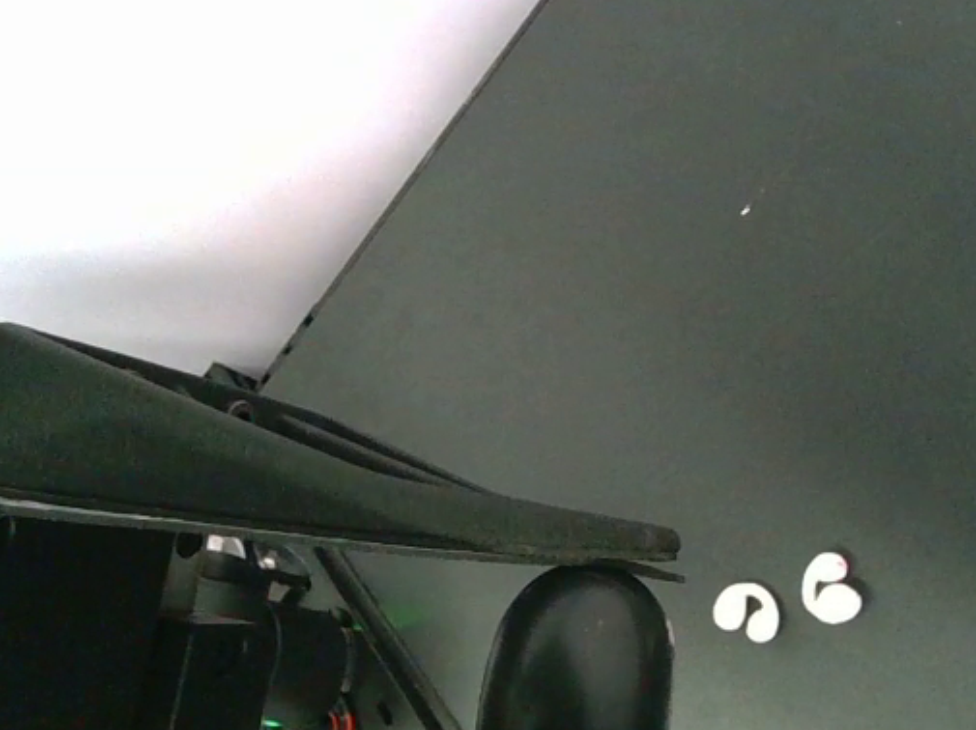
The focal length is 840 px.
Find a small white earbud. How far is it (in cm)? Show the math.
Location: (731, 605)
Opposite edges: (714, 613), (779, 613)
Span in the image = 779 − 714 = 65 px
Real span ≈ 2.9 cm
Depth = focal length × real span ÷ span in the image = 840 × 2.9 ÷ 65 = 37.5 cm
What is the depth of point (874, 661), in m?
0.332
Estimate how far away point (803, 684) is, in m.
0.344
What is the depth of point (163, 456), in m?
0.099
